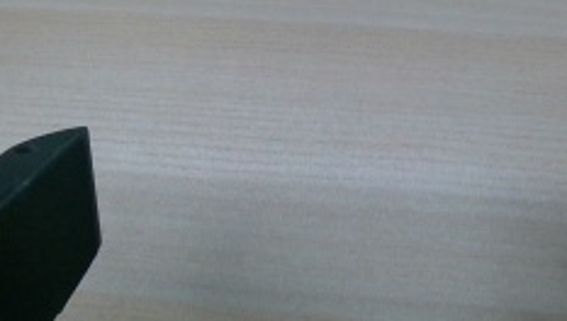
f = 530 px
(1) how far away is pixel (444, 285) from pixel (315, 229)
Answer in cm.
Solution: 3.7 cm
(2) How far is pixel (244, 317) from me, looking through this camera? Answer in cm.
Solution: 14.1 cm
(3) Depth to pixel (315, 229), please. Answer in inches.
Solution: 6.0 in
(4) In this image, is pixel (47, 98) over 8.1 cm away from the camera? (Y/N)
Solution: Y
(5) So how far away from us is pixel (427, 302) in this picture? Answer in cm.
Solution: 14.0 cm
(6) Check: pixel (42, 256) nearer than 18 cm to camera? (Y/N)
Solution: Y
